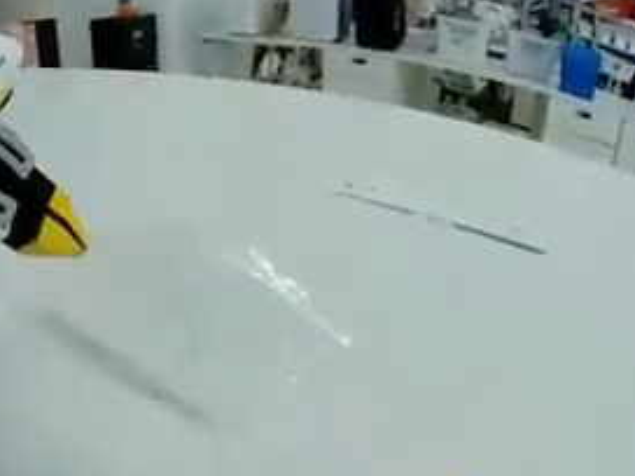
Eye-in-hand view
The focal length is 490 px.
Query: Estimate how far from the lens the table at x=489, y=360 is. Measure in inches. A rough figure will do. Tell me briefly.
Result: Approximately 15 inches.
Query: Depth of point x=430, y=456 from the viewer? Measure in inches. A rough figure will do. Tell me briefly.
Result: About 11 inches.
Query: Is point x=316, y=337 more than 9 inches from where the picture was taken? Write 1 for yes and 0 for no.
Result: 1
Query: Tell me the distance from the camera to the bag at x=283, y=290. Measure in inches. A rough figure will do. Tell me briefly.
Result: It's about 17 inches away.
